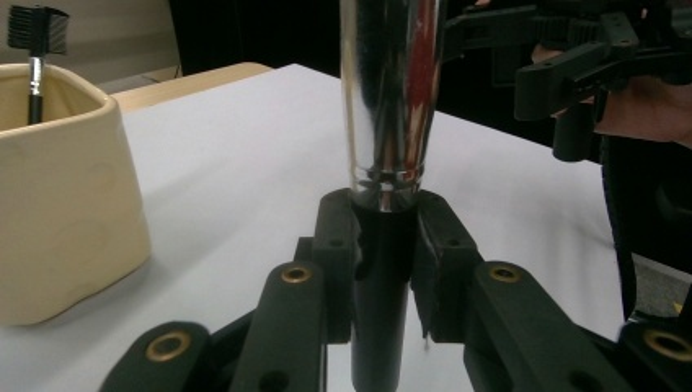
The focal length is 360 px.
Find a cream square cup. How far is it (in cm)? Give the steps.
Pixel: (75, 245)
Endpoints: (75, 75), (75, 302)
Apparent span = 302 - 75 = 227 px
True span ≈ 12.2 cm
Depth = focal length * true span / apparent span = 360 * 12.2 / 227 = 19.3 cm
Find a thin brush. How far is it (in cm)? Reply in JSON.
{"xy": [36, 33], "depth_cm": 18.9}
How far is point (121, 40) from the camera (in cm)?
142.7
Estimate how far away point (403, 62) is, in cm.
6.2
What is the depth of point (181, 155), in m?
0.336
